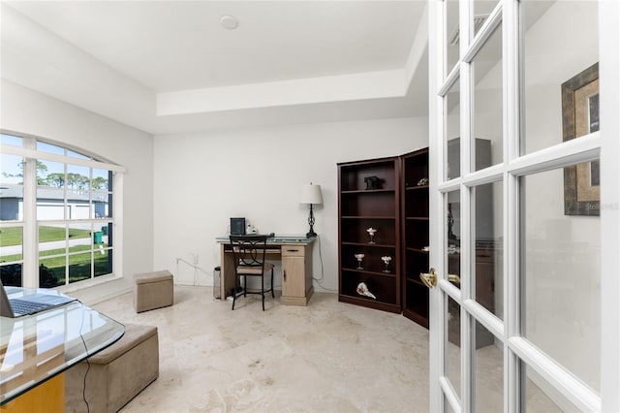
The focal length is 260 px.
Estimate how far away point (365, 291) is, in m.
3.431
